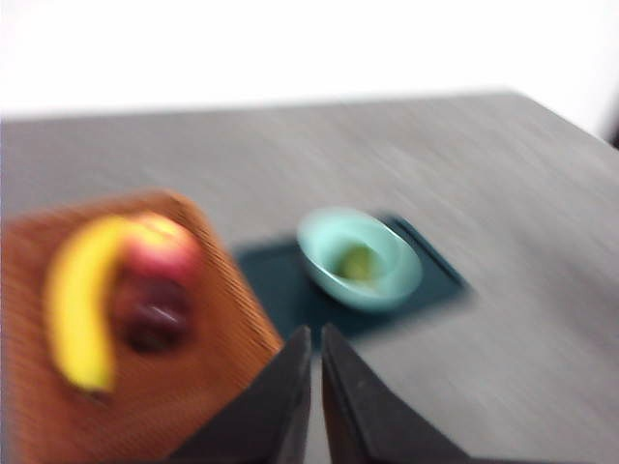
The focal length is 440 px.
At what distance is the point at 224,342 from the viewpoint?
0.424 m

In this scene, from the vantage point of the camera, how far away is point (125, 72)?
0.725 metres

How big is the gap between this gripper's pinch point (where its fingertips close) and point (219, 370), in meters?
0.315

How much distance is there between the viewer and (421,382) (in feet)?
1.448

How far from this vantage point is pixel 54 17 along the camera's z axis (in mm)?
632

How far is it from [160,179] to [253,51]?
0.324 meters

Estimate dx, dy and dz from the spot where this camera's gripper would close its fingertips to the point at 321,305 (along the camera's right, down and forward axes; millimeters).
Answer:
(4, 53, 374)

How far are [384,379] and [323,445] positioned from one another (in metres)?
0.094

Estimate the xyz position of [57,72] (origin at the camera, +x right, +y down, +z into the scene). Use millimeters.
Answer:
(-399, -248, 678)

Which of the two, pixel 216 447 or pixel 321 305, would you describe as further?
pixel 321 305

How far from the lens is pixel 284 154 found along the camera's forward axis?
0.745 m

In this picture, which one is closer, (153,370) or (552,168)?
(153,370)

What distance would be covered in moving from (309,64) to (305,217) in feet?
1.309

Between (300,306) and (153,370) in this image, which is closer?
(153,370)

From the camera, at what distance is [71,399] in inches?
14.19

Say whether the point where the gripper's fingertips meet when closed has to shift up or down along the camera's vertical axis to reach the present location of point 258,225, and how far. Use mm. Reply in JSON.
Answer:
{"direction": "up", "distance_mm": 39}

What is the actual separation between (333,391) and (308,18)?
0.840 metres

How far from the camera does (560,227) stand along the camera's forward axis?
699 millimetres

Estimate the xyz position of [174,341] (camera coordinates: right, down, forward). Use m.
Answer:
(-0.124, 0.095, 0.385)

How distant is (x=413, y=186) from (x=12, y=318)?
572 millimetres

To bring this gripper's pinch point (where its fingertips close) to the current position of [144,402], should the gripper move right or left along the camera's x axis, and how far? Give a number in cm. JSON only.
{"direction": "left", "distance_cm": 14.7}

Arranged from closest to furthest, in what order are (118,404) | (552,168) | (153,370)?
(118,404), (153,370), (552,168)

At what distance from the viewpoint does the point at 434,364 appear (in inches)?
18.10

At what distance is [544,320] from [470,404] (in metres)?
0.175

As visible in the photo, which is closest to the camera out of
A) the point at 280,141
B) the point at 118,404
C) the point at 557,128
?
the point at 118,404

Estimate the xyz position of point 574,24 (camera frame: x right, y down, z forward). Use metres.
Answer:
(0.678, -0.550, 1.161)

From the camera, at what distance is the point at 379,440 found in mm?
70
